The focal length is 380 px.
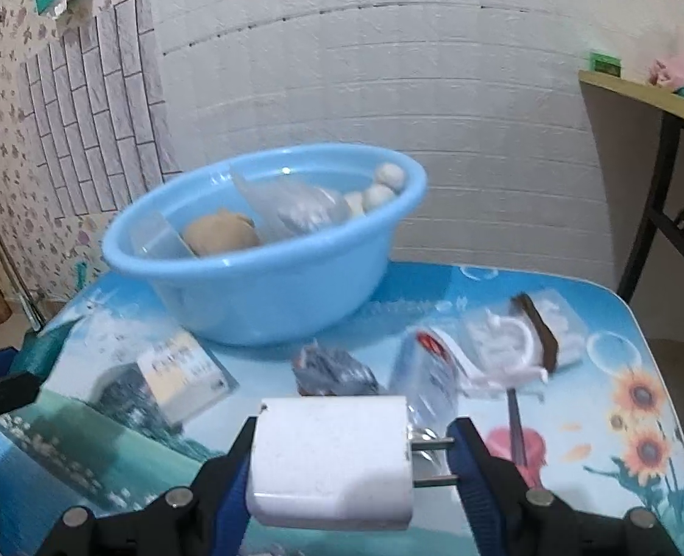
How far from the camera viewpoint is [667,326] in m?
0.755

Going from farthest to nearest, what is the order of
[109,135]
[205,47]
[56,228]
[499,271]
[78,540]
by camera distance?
[56,228]
[109,135]
[205,47]
[499,271]
[78,540]

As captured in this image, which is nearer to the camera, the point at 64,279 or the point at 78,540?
the point at 78,540

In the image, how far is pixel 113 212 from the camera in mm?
981

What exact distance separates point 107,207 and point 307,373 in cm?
109.4

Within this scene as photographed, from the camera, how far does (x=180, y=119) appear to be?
78.0cm

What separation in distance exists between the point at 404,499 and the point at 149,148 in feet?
3.277

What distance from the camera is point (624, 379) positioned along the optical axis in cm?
19.7

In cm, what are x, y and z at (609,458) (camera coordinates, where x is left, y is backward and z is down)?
(-15.2, -15.2, 9.7)

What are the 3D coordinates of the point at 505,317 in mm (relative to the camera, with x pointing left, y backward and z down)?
(-99, -209, 22)

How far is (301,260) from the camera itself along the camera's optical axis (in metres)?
0.183

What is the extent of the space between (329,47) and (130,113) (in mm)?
534

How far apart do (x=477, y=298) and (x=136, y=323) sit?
1.001ft

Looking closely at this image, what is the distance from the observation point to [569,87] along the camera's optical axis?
56.0cm

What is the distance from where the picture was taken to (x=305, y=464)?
89 mm

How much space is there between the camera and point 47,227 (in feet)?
3.542

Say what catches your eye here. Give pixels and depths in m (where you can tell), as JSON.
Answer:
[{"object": "white plug adapter", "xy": [334, 463], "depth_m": 0.088}, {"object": "basin", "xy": [254, 293], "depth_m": 0.211}, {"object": "clear bottle", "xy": [427, 377]}, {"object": "grey packet", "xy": [334, 373], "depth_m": 0.188}]

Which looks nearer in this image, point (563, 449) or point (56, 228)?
point (563, 449)
